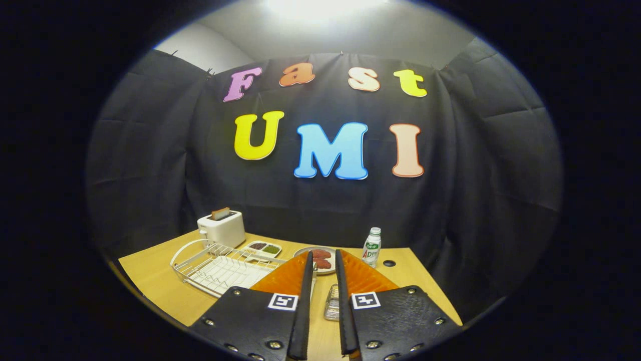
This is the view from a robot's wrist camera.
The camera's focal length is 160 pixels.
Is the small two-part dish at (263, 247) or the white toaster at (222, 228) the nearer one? the white toaster
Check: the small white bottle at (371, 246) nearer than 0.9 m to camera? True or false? true
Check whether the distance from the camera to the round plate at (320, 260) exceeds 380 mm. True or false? true
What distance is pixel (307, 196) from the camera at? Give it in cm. 77.4 cm
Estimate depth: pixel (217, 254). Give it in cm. 50.0 cm
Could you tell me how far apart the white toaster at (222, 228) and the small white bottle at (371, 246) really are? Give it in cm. 57.7 cm
